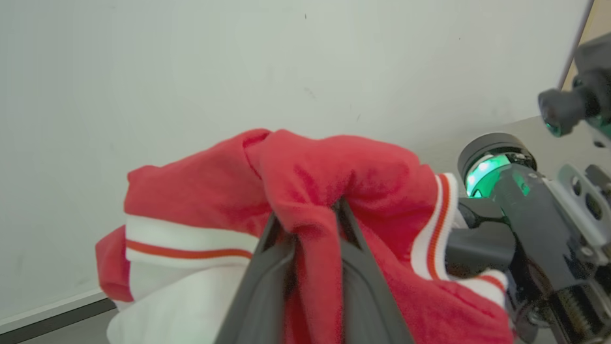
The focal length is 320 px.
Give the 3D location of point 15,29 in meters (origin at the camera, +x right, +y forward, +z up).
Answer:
(-0.423, 0.443, 0.208)

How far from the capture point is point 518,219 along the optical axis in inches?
6.53

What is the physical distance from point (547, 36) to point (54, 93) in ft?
5.176

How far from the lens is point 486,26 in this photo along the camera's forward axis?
100.5cm

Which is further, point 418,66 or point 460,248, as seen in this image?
point 418,66

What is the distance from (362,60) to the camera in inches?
31.58

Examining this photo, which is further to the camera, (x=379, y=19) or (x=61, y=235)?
(x=379, y=19)

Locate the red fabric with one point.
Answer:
[342,170]

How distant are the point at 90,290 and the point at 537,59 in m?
1.646

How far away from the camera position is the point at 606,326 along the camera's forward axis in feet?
0.421

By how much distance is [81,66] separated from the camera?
50.4 centimetres

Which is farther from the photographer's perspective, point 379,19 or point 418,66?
point 418,66

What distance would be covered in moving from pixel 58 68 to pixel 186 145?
0.241 metres

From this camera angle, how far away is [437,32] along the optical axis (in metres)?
0.904

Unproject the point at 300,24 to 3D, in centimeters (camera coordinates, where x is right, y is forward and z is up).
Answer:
(-0.9, 67.9, 31.4)

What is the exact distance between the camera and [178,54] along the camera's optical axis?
1.887 feet

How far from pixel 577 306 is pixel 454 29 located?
982 millimetres

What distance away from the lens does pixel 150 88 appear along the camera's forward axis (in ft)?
1.872
